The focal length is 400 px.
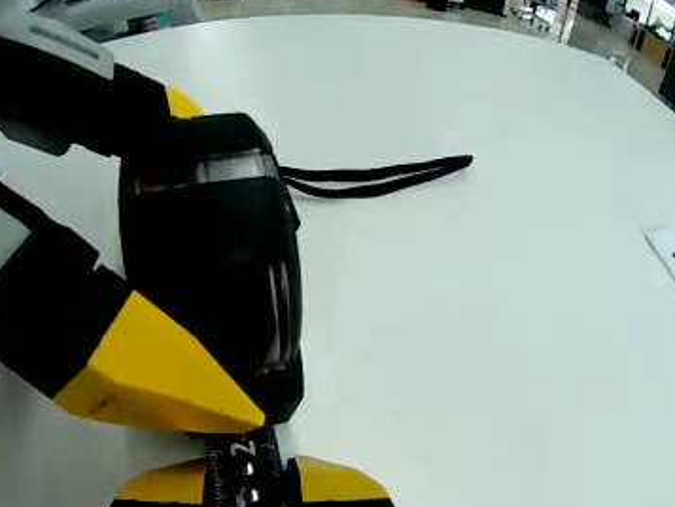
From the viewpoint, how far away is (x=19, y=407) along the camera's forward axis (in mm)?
111

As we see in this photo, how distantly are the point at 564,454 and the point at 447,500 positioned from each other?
0.06 metres

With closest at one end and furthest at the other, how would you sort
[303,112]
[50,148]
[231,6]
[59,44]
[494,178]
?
[59,44] → [50,148] → [494,178] → [303,112] → [231,6]

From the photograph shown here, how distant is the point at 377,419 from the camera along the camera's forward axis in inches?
5.33

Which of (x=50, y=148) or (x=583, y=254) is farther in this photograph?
(x=583, y=254)

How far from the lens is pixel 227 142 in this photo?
95mm

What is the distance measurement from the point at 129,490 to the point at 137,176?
77 mm

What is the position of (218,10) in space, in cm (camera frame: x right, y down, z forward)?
(-88.9, -206.6, 281.0)

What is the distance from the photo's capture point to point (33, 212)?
0.06 m

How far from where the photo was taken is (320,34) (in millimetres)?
403

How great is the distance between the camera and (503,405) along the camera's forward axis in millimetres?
144

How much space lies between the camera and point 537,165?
27.0 centimetres

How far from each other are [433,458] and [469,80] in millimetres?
352

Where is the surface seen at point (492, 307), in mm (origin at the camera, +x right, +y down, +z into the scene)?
(73, 24, 176)

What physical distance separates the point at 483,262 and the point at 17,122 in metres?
0.21

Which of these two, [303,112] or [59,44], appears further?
[303,112]

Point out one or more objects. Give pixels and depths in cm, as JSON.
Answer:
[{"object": "case", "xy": [222, 250], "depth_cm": 8.5}]

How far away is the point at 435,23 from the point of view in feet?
1.69
